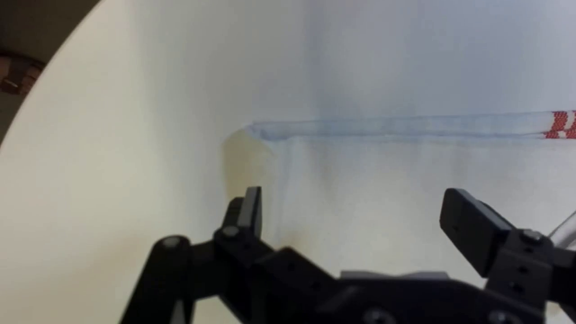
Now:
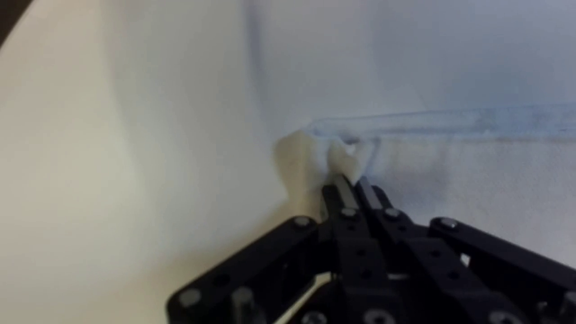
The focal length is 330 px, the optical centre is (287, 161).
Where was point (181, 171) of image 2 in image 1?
[180, 156]
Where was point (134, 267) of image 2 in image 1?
[143, 226]
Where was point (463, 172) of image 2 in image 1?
[386, 164]
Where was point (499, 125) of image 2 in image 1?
[413, 132]
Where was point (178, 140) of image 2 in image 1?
[178, 133]
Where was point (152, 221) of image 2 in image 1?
[157, 192]
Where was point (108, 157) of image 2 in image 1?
[125, 144]
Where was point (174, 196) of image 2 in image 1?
[174, 174]
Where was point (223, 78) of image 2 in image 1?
[213, 89]
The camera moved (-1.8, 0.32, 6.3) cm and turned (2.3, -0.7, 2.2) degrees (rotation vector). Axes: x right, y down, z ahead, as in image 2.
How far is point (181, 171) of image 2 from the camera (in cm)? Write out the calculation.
Same point in image 1: (180, 156)
Lens distortion: small
With the camera's turn undone = (180, 156) rotated by (-2.3, 0.7, -2.2) degrees = (185, 173)
Parallax in x = 185 - 181 = 4 px, too small to triangulate
Estimated depth: about 18.0 cm
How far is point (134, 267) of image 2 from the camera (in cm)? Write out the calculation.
Same point in image 1: (143, 226)
Lens distortion: small
With the camera's turn undone = (143, 226) rotated by (-2.3, 0.7, -2.2) degrees = (149, 245)
Parallax in y = 245 - 267 = -22 px
Pixels from centre = 245 - 161 = 84 px
Depth = (focal length * move down - pixels from centre * move ahead) / parallax = (330 * 0.32 - 84 * 6.3) / (-22) = (105.6 - 529.2) / (-22) = -423.6 / (-22) = 19.3 cm
